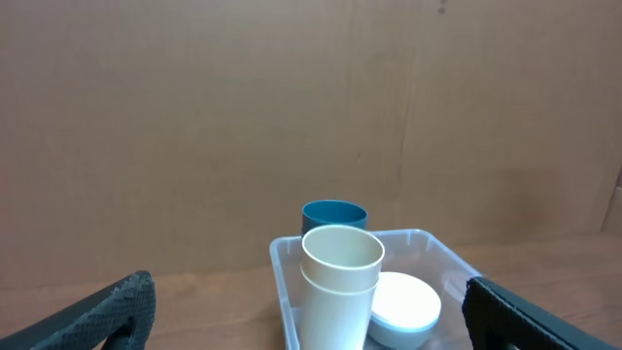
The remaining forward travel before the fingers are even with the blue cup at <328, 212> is 33.2 centimetres.
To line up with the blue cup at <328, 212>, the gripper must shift right.
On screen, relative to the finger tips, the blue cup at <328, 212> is higher.
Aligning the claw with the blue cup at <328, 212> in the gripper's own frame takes 2.5 centimetres to the right and 18.6 centimetres down.
